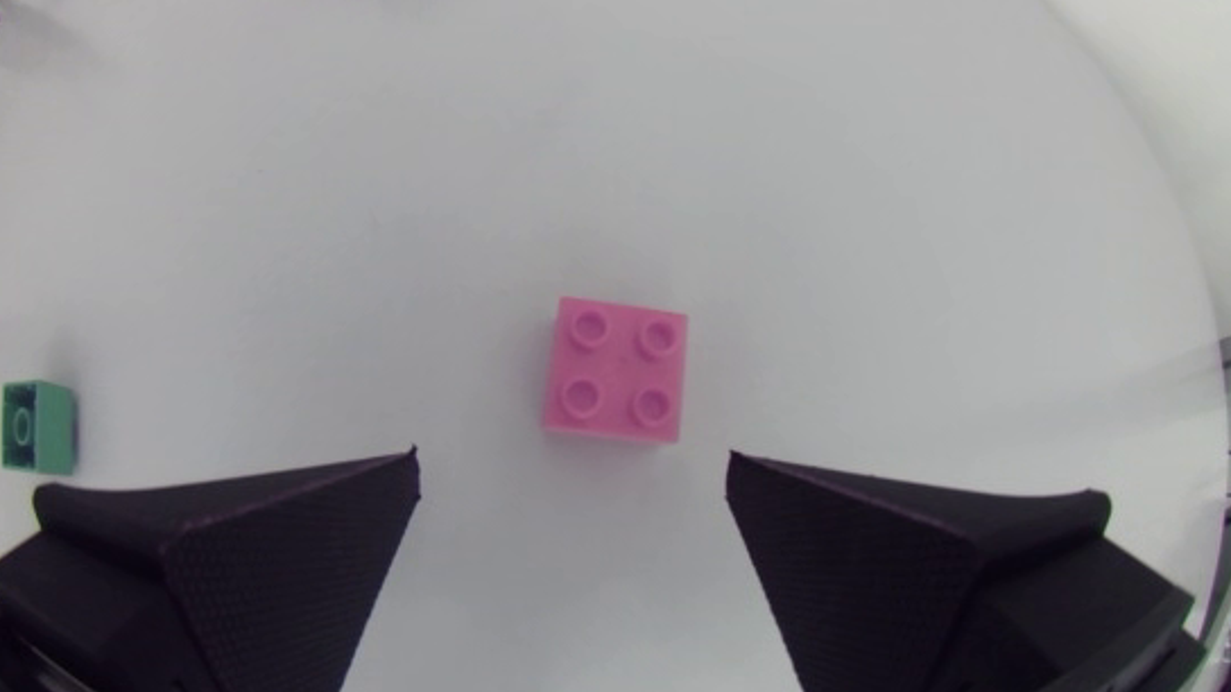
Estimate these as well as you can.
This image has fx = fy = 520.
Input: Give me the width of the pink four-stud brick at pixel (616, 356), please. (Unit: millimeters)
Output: 30 millimeters
